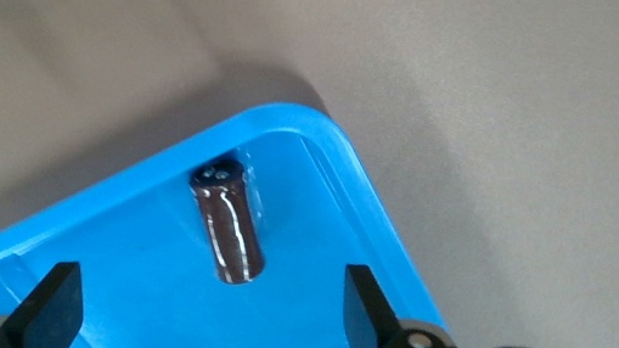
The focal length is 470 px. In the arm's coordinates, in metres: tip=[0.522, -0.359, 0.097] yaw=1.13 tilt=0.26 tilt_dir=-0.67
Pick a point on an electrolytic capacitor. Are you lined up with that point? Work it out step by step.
Electrolytic capacitor: at (226, 224)
Spot straight below the gripper: (230, 184)
Error right in the image: about -0.003 m
Error up in the image: about -0.022 m
Image right, in the arm's axes = (cos(yaw), sin(yaw)) = (cos(1.13), sin(1.13)) = (0.427, 0.904)
Image up, in the arm's axes = (-sin(yaw), cos(yaw)) = (-0.904, 0.427)
Move = error right * image right + error up * image up = -0.003 * (0.427, 0.904) + (-0.022) * (-0.904, 0.427) = (0.019, -0.012) m
Goal = tip + move = (0.522, -0.359) + (0.019, -0.012) = (0.541, -0.371) m
Distance to move = sqrt(0.019^2 + (-0.012)^2) = 0.022 m
Lined up (within 0.02 m)? 0.022 >= 0.02, so no
